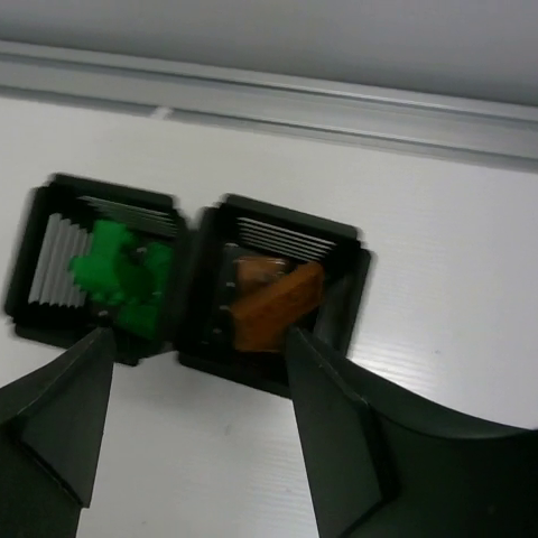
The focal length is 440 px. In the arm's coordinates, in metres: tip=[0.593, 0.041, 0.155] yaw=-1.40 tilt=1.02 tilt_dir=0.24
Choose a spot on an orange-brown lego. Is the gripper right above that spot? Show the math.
Orange-brown lego: pixel (262, 314)
Where the gripper would land: (226, 341)
Offset right in the image ≈ 0.024 m
Offset up in the image ≈ 0.015 m
Image right, in the arm's axes = (cos(yaw), sin(yaw)) = (cos(-1.40), sin(-1.40)) = (0.170, -0.985)
Image up, in the arm's axes = (-sin(yaw), cos(yaw)) = (0.985, 0.170)
Move = offset right × image right + offset up × image up = 0.024 × (0.170, -0.985) + 0.015 × (0.985, 0.170) = (0.019, -0.021) m
New position = tip + move = (0.593, 0.041) + (0.019, -0.021) = (0.612, 0.020) m
Length of the move = √(0.019² + (-0.021)²) = 0.028 m
Lined up (within 0.02 m)? 0.028 ≥ 0.02, so no
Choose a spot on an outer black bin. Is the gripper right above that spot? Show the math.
Outer black bin: pixel (50, 313)
Where the gripper would land: (226, 341)
Offset right in the image ≈ -0.098 m
Offset up in the image ≈ 0.016 m
Image right, in the arm's axes = (cos(yaw), sin(yaw)) = (cos(-1.40), sin(-1.40)) = (0.170, -0.985)
Image up, in the arm's axes = (-sin(yaw), cos(yaw)) = (0.985, 0.170)
Move = offset right × image right + offset up × image up = -0.098 × (0.170, -0.985) + 0.016 × (0.985, 0.170) = (-0.001, 0.099) m
New position = tip + move = (0.593, 0.041) + (-0.001, 0.099) = (0.592, 0.140) m
Length of the move = √((-0.001)² + 0.099²) = 0.099 m
Lined up (within 0.02 m)? 0.099 ≥ 0.02, so no
